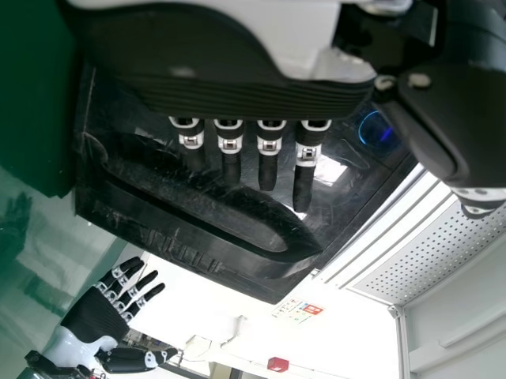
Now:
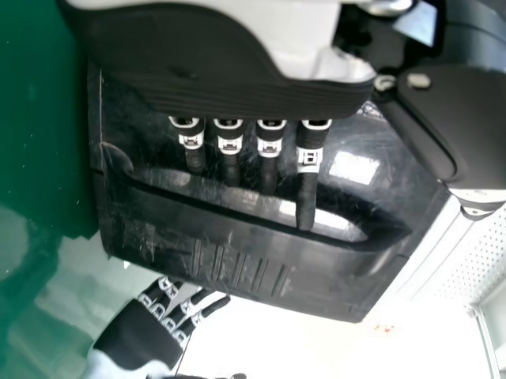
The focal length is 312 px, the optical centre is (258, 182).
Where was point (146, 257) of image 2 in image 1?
[111, 224]
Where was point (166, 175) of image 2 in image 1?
[134, 169]
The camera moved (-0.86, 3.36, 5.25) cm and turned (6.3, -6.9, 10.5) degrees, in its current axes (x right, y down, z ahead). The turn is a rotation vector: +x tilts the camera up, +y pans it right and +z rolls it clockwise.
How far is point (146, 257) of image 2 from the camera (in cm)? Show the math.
Same point in image 1: (111, 224)
Lens distortion: too large to triangulate
Depth by eye ≈ 23.7 cm
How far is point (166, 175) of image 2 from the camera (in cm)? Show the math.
Same point in image 1: (134, 169)
Lens distortion: too large to triangulate
Depth by eye ≈ 19.1 cm
